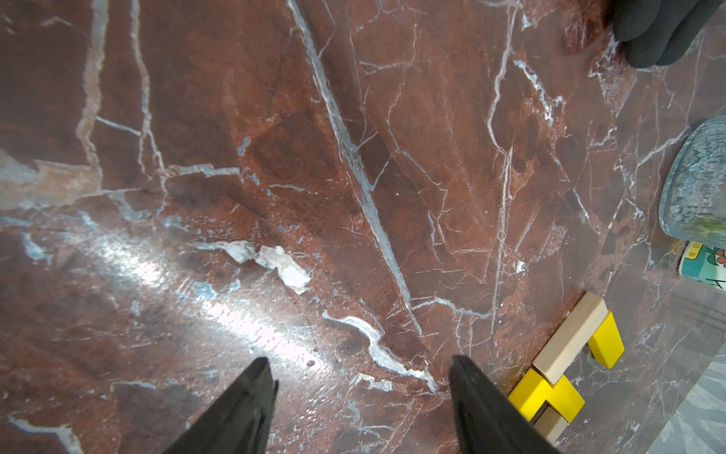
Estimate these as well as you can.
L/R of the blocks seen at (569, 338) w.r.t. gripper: right
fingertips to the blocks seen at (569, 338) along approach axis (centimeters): 11
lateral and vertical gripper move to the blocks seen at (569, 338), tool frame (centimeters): 20 right and 11 down
